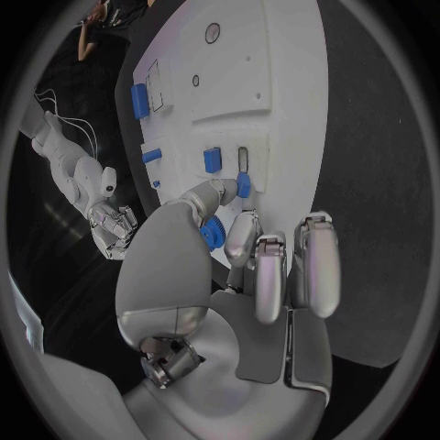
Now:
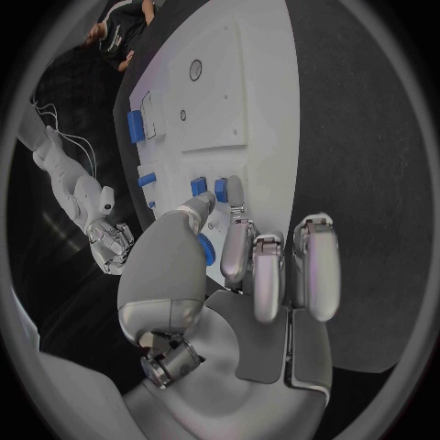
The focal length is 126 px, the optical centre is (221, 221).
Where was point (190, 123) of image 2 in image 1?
[203, 89]
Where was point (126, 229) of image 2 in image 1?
[128, 212]
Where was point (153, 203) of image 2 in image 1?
[158, 183]
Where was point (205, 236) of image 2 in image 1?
[216, 217]
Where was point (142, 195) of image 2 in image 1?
[145, 174]
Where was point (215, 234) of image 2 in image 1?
[227, 213]
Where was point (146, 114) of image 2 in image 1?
[152, 85]
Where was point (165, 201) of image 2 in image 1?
[171, 179]
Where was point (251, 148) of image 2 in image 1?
[275, 114]
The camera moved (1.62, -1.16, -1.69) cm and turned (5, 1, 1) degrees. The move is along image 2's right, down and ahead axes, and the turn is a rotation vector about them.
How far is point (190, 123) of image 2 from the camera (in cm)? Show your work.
Match in image 1: (203, 89)
Lens distortion: too large to triangulate
Depth ≈ 14.1 cm
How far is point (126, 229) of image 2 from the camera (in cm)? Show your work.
Match in image 1: (128, 212)
Lens distortion: too large to triangulate
Depth ≈ 26.4 cm
